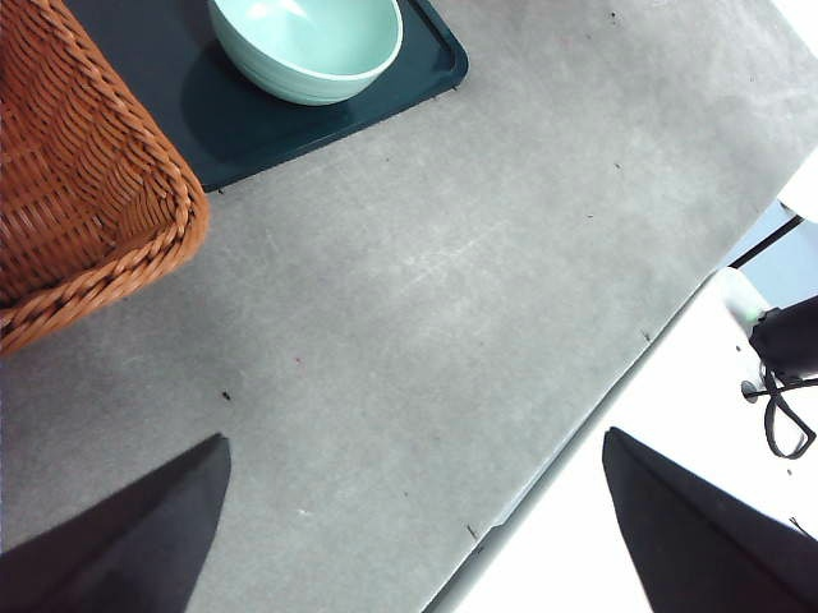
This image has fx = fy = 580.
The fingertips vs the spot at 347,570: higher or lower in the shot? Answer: Higher.
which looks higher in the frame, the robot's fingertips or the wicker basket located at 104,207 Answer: The wicker basket located at 104,207.
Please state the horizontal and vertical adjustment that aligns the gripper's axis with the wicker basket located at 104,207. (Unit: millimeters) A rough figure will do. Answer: Left by 160 millimeters, up by 15 millimeters.
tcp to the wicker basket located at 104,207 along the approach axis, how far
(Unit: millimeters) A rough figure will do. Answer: ~188 millimeters.
